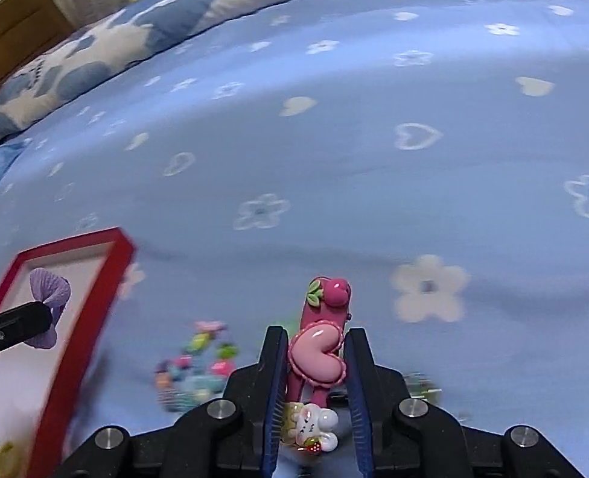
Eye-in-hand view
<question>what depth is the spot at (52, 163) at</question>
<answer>I'd say 24.3 inches.</answer>
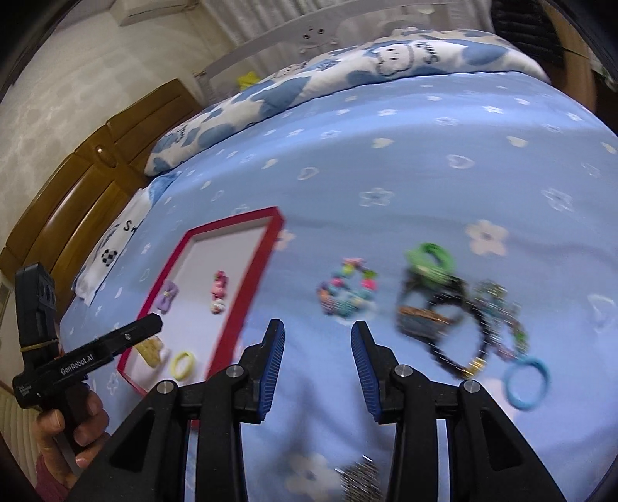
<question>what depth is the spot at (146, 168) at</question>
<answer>I'd say 41.6 inches.</answer>
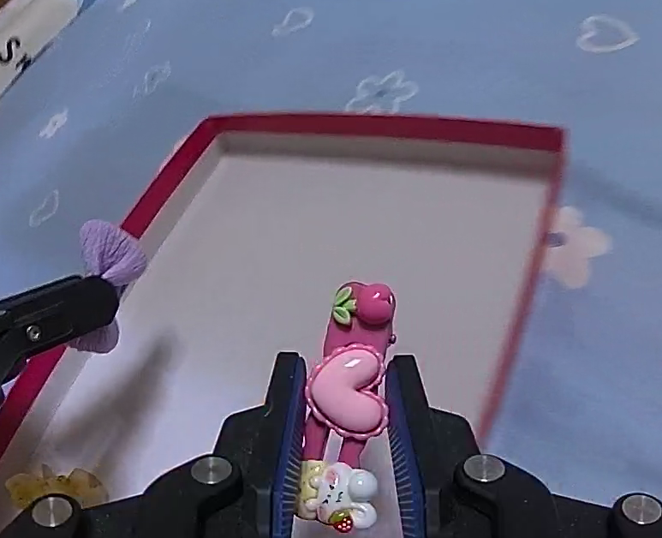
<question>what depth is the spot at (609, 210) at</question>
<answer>I'd say 7.9 inches.</answer>
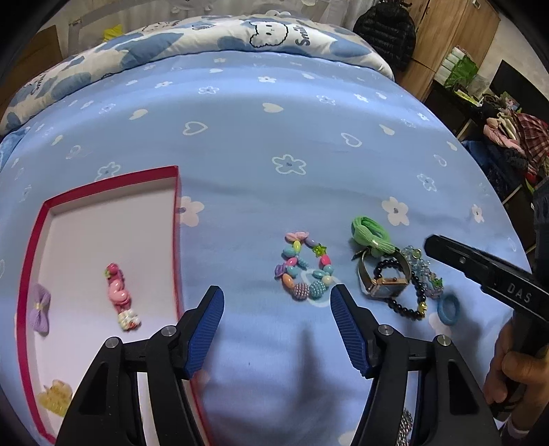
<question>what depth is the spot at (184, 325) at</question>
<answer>I'd say 3.1 inches.</answer>
